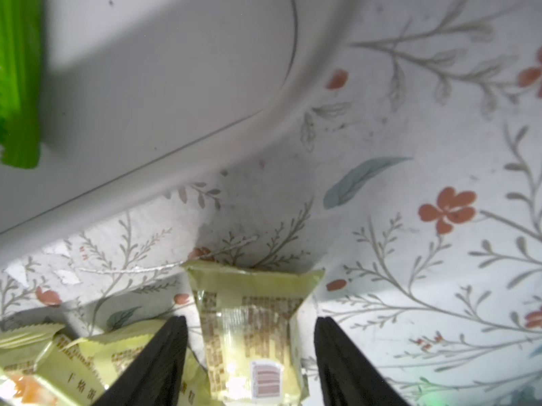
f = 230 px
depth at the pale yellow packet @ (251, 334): 0.094 m
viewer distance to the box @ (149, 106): 0.069 m
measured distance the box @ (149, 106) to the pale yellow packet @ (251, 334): 0.088 m
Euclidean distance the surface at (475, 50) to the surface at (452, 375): 0.149 m
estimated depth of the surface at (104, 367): 0.098 m
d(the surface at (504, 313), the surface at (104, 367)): 0.185 m
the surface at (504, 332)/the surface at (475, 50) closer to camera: The surface at (475, 50)
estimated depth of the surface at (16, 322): 0.111 m
